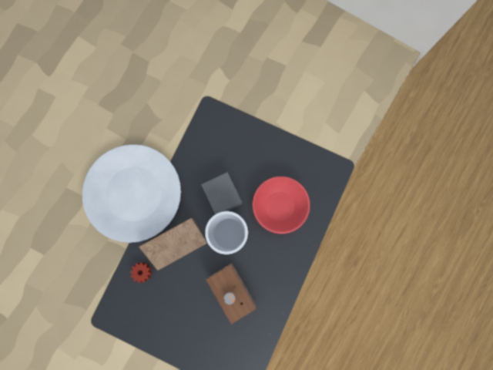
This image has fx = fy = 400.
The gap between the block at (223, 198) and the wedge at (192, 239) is 4.7 centimeters.
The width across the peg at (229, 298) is 2.1 centimeters.
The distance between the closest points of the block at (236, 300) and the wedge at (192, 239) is 6.4 centimeters.
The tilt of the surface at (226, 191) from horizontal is 0 degrees.
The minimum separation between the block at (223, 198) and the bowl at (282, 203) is 2.3 centimeters.
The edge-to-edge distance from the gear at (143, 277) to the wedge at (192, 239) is 0.9 centimeters.
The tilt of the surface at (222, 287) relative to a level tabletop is 0 degrees.
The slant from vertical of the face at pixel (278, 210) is 90 degrees.
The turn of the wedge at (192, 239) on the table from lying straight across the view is 29 degrees.
